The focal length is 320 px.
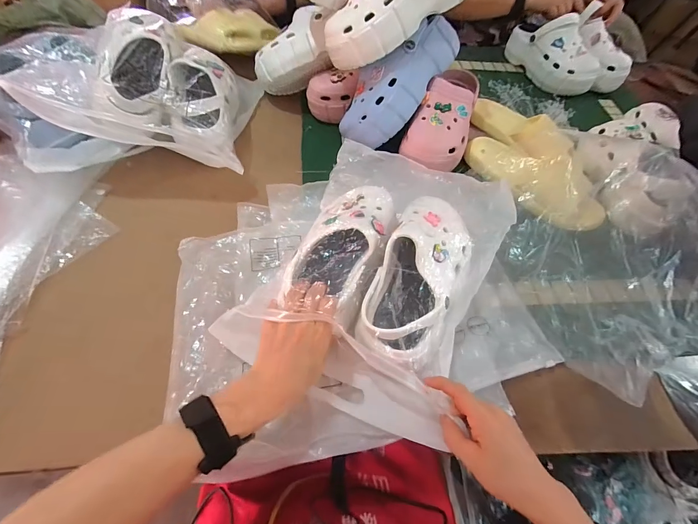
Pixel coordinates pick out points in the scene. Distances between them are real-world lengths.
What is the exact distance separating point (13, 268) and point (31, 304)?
0.055 m

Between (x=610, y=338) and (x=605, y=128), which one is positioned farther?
(x=605, y=128)

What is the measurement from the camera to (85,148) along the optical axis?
1.833 feet

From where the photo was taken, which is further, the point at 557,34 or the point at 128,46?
the point at 557,34

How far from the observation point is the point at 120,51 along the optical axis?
496mm

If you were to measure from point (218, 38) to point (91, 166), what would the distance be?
0.360 m

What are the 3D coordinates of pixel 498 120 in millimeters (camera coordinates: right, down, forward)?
(327, -311, 710)

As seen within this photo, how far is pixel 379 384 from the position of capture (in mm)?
380

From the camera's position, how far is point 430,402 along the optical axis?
35.4 centimetres

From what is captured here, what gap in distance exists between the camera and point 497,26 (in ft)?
3.340

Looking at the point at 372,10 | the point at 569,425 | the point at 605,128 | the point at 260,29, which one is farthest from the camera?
the point at 260,29

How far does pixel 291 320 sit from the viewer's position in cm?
33.8

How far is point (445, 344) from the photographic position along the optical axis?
39.9cm

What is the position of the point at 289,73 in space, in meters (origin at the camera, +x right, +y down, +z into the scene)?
(-0.120, -0.377, 0.648)

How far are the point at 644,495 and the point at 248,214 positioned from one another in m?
0.799

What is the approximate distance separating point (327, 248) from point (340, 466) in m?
0.357

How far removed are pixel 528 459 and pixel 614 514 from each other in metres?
0.381

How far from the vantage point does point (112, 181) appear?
0.565 metres

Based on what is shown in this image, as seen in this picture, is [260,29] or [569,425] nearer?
[569,425]

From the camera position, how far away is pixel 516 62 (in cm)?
88.7

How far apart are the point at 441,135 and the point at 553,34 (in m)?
0.531

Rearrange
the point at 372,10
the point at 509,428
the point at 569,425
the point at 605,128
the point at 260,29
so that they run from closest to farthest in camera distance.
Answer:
the point at 509,428, the point at 569,425, the point at 372,10, the point at 605,128, the point at 260,29

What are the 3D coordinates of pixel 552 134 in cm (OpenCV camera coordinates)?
(39.5, -24.7, 62.7)
